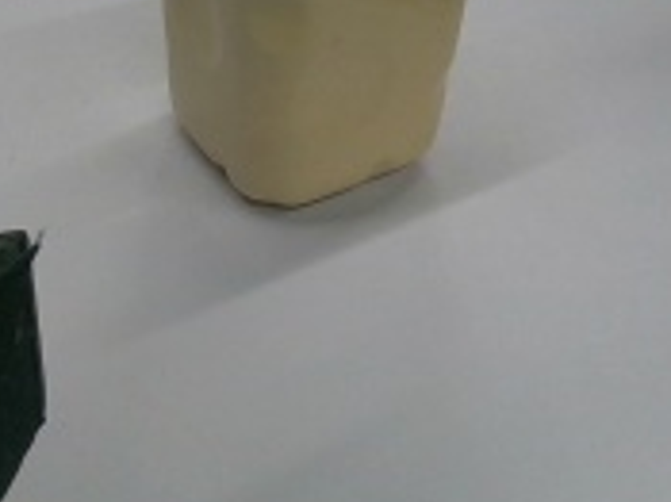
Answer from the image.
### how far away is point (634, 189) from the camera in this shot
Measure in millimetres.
313

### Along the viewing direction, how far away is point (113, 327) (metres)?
0.246

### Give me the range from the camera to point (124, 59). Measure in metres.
0.349

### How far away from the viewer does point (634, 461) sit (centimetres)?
22.9

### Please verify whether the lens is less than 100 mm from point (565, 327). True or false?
false

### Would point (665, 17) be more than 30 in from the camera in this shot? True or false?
false

